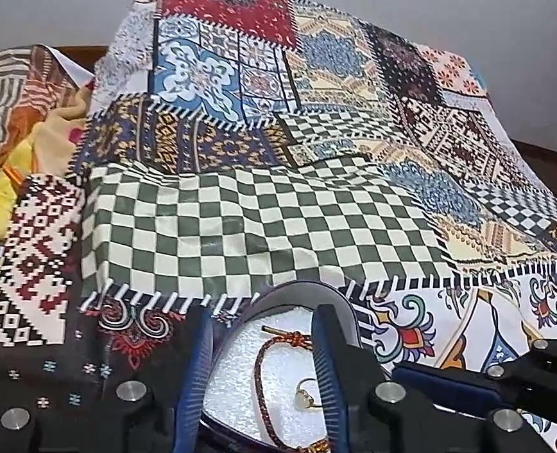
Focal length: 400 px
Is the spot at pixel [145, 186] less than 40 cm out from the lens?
Yes
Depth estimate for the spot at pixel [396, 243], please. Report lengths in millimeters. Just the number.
270
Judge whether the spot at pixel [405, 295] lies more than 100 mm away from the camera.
Yes
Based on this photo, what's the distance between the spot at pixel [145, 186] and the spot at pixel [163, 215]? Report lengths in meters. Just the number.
0.028
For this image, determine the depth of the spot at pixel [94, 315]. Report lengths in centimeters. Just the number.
19.7
